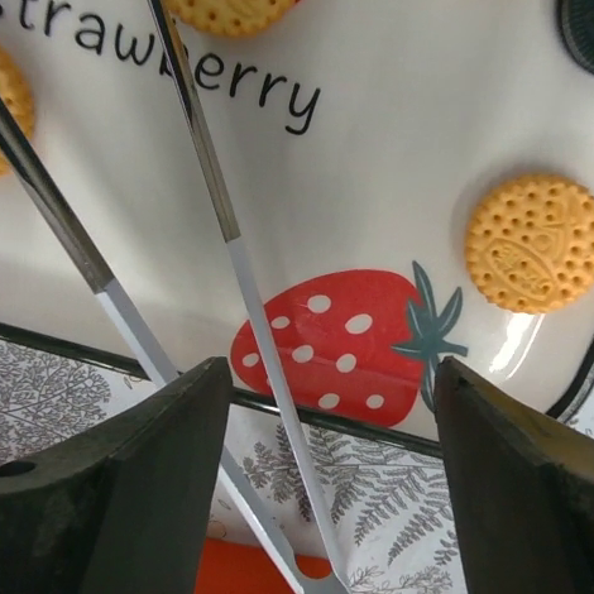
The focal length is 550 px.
Does the strawberry-print tray at x=411, y=94 fall outside a 5 cm radius around the gripper's fingertips? Answer yes or no. Answer: yes
For avoiding the fish cookie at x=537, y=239, which lateral direction is correct for the gripper? Answer: left
Should the fish cookie go down or up in the frame in order to reach the strawberry-print tray at x=411, y=94? Answer: up
